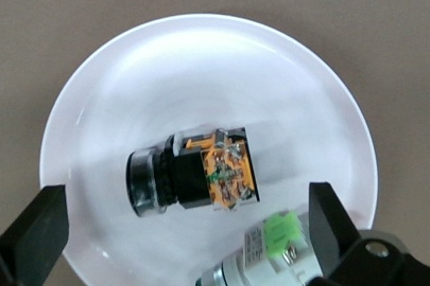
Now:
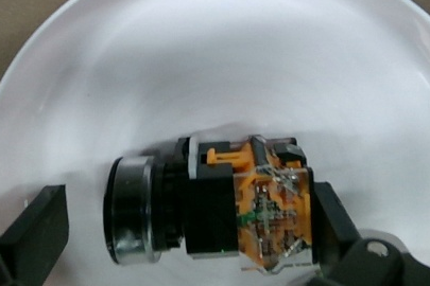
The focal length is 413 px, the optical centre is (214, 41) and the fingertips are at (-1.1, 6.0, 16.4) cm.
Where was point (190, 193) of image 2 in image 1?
[176, 166]
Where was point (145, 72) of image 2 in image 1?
[143, 93]
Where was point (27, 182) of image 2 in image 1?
[73, 169]
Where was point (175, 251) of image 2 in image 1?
[174, 205]
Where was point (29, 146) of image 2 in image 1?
[72, 146]
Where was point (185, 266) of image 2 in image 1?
[181, 213]
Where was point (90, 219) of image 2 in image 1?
[119, 189]
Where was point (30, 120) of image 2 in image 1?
[72, 129]
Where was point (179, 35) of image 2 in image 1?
[163, 70]
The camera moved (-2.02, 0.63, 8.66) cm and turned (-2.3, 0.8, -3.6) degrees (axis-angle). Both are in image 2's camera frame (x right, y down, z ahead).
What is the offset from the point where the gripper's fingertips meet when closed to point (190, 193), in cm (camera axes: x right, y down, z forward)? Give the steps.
In image 1: (176, 166)
Lens distortion: small
With the camera's turn undone = (176, 166) rotated by (2.3, -0.8, 3.6) degrees = (163, 146)
Disparity in y = 146 - 193 = -47 px
Pixels from centre = 146 - 41 = 105 px
Depth = (focal length * move down - pixels from centre * move ahead) / disparity = (413 * 0.63 - 105 * 8.66) / (-47) = (260.19 - 909.3) / (-47) = -649.11 / (-47) = 13.8 cm
Right of the camera = (x - centre x) * depth / focal length = (190 - 214) * 13.8 / 413 = -0.8 cm
Down from the camera = (y - centre y) * depth / focal length = (193 - 41) * 13.8 / 413 = 5.1 cm
Offset = (right, down, depth) - fingertips = (-0.8, 5.1, 13.8) - (-1.1, 6.0, 16.4) = (0.3, -0.9, -2.6) cm
Would closing now pinch that exact spot? maybe
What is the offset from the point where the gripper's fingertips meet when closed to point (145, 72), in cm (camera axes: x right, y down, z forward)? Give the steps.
In image 1: (143, 93)
Lens distortion: small
With the camera's turn undone = (143, 93) rotated by (2.3, -0.8, 3.6) degrees = (135, 72)
Disparity in x = 135 - 145 = -10 px
Pixels from centre = 135 - 214 = -79 px
Depth = (focal length * move right - pixels from centre * move ahead) / disparity = (413 * (-2.02) - (-79) * 8.66) / (-10) = (-834.26 - (-684.14)) / (-10) = -150.12 / (-10) = 15.0 cm
Right of the camera = (x - centre x) * depth / focal length = (145 - 214) * 15.0 / 413 = -2.5 cm
Down from the camera = (y - centre y) * depth / focal length = (72 - 41) * 15.0 / 413 = 1.1 cm
Offset = (right, down, depth) - fingertips = (-2.5, 1.1, 15.0) - (-1.1, 6.0, 16.4) = (-1.4, -4.9, -1.4) cm
Would closing now pinch that exact spot? no
